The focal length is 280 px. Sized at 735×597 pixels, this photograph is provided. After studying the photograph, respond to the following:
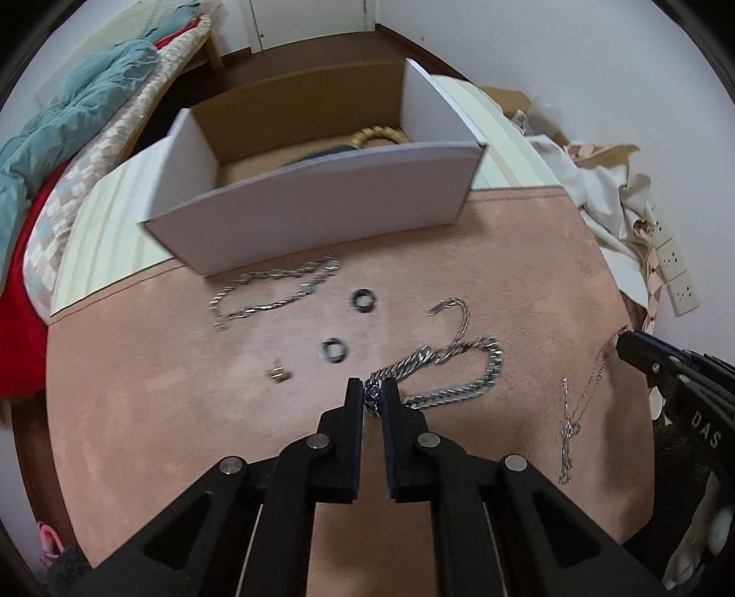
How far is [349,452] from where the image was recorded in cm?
7.3

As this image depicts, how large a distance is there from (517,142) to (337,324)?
0.816 feet

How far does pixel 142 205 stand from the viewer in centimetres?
19.9

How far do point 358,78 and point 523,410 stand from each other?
0.842ft

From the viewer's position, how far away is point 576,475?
124mm

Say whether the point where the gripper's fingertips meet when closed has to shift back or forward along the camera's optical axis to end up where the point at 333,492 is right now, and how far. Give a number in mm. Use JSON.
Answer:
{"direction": "back", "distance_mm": 70}

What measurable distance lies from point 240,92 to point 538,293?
0.846ft

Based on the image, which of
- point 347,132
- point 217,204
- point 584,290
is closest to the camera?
point 217,204

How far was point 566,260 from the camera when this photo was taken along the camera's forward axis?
0.569ft

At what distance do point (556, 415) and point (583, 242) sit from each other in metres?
0.142

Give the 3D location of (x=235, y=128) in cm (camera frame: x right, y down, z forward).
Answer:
(-10.9, -14.8, 17.4)

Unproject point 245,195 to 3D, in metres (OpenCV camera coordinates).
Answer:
(-0.057, -0.053, 0.113)

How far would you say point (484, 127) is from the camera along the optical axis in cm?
22.3

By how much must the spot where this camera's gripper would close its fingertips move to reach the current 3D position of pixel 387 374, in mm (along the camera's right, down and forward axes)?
(10, 0, 19)

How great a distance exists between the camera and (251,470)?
6.4cm

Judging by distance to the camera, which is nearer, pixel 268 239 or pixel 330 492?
pixel 330 492

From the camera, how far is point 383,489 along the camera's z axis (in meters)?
0.129

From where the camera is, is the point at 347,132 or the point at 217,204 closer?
the point at 217,204

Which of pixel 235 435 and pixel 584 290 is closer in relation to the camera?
pixel 235 435

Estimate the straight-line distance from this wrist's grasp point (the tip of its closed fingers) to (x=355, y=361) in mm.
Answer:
25

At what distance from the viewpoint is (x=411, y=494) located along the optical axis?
0.203 feet

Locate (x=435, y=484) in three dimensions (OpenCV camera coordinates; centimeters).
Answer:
(1.7, 4.4, 6.1)

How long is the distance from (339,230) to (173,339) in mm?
133

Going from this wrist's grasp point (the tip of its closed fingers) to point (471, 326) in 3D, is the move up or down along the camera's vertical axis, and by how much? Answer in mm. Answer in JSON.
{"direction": "up", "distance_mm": 26}

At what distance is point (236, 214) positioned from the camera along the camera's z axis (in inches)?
4.83

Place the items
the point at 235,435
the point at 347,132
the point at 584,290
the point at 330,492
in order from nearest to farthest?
1. the point at 330,492
2. the point at 235,435
3. the point at 584,290
4. the point at 347,132

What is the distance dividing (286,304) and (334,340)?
0.121 ft
